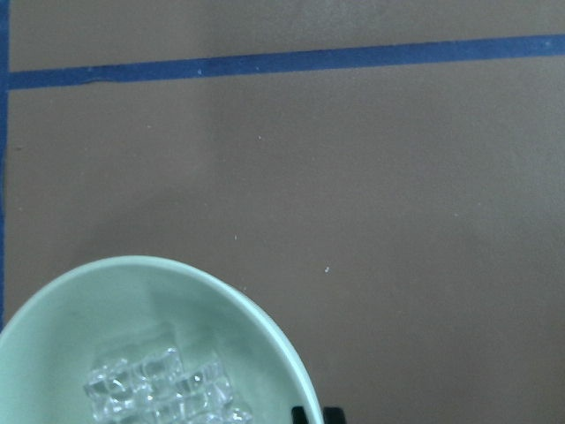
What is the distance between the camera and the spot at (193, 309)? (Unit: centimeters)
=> 19.7cm
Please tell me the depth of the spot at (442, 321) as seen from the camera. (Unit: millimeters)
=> 195mm
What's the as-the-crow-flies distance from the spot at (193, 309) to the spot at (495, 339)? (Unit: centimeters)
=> 14.4cm
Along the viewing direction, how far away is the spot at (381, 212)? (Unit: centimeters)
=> 20.0cm
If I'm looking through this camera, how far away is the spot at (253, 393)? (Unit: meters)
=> 0.196m
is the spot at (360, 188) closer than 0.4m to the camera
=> yes
